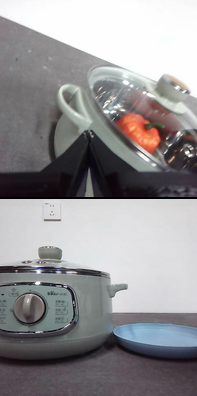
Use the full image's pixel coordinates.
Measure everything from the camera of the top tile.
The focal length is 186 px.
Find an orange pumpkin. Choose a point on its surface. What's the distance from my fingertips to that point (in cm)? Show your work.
Where the fingertips would meet: pixel (88, 136), depth ≈ 13.3 cm
Orange pumpkin: pixel (139, 131), depth ≈ 30.1 cm
Forward = object depth - fingertip depth = 30.1 - 13.3 = 16.8 cm
Right of the fingertips ≈ 8.3 cm
Down from the fingertips ≈ 2.6 cm
Distance = sqrt(forward^2 + right^2 + down^2) = sqrt(16.8^2 + 8.3^2 + 2.6^2) = 18.9 cm
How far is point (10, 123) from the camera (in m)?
0.32
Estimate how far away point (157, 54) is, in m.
0.88
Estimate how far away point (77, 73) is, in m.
0.61
